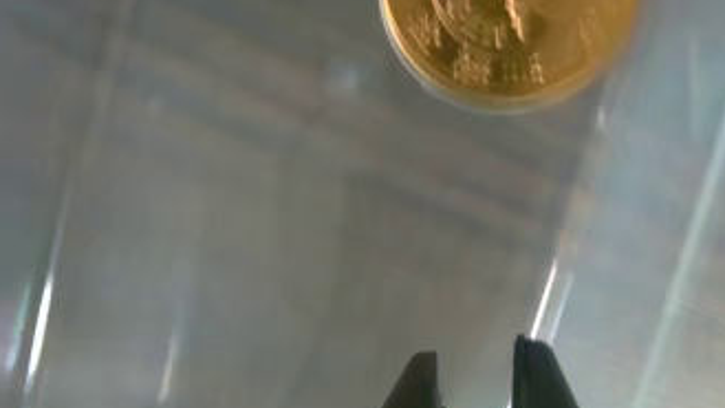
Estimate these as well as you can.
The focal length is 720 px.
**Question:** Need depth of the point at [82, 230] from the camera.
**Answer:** Roughly 7.2in.

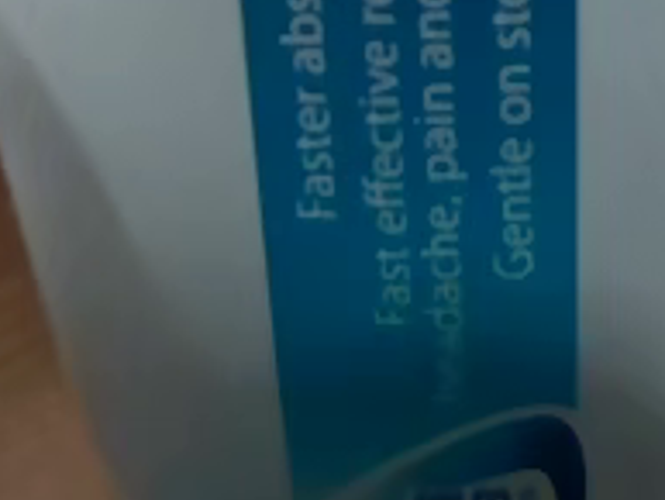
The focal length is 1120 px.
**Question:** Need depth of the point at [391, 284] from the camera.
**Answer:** Roughly 2.5in.

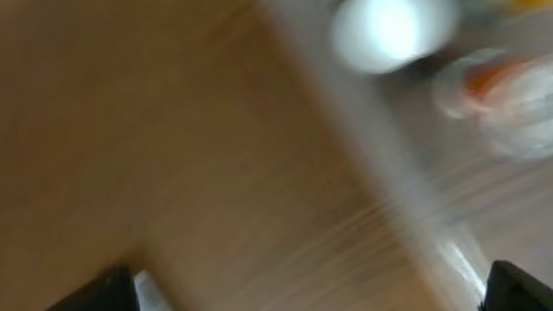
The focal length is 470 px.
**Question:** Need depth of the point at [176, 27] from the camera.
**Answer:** Roughly 11.5in.

